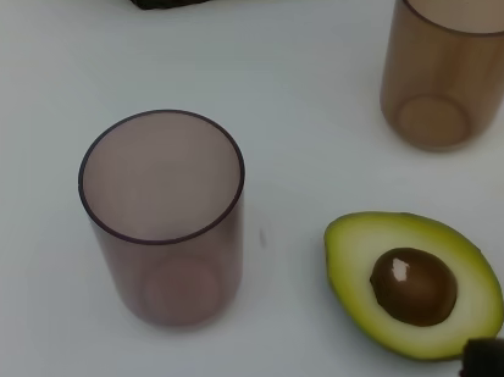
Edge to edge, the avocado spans 7.6 centimeters.
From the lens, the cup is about 39.7 centimeters away.
